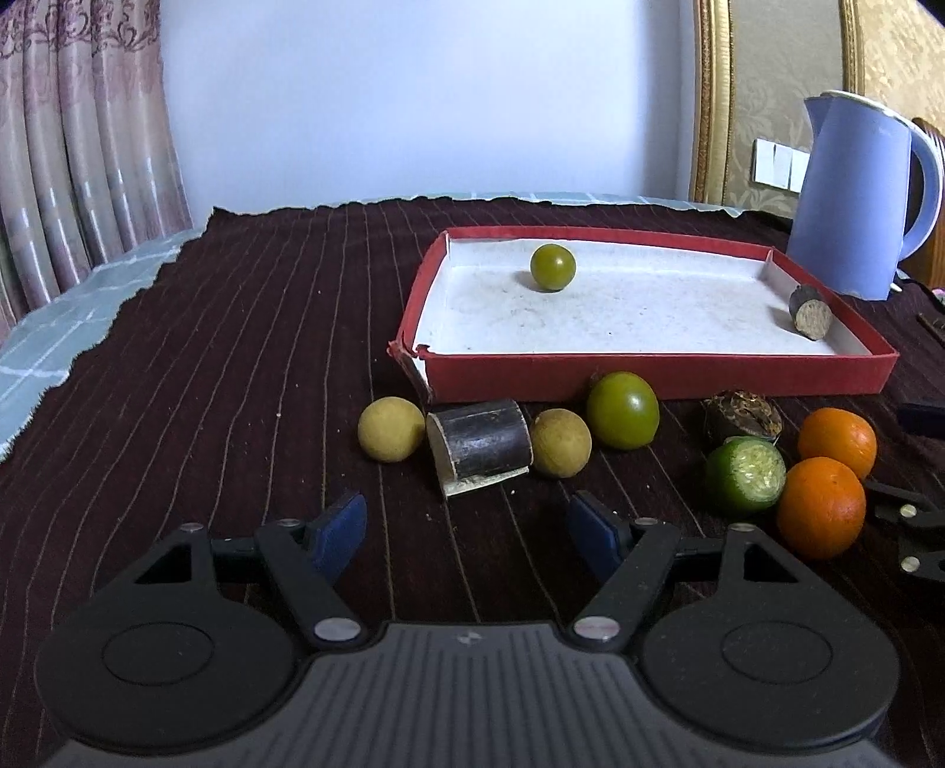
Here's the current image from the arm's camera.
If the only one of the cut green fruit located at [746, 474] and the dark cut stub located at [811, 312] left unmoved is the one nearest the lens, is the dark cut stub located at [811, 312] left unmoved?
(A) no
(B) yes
(A)
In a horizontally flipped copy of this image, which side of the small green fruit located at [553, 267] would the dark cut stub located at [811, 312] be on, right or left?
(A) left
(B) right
(A)
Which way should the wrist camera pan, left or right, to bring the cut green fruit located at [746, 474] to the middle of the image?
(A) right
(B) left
(A)
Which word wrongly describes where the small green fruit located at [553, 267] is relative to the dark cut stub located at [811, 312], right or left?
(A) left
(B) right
(B)
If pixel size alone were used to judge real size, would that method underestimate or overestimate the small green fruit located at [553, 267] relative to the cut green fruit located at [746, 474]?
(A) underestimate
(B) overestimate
(A)
